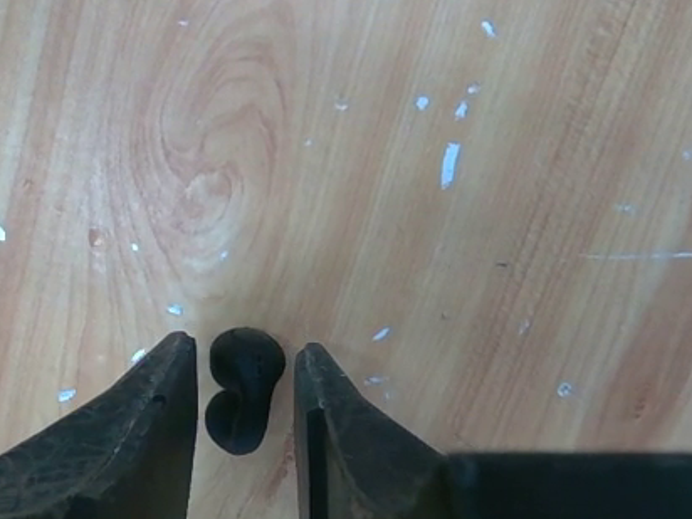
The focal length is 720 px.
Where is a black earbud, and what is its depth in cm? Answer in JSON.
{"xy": [246, 363], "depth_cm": 15.3}
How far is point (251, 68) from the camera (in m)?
0.144
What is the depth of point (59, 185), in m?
0.155
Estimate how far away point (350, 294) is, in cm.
15.3
